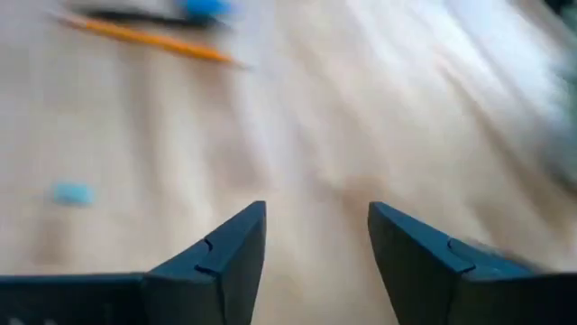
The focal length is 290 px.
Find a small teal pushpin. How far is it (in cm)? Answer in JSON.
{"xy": [73, 194], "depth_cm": 21.3}
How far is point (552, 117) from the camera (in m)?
0.247
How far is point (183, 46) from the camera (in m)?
0.263
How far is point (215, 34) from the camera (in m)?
0.275
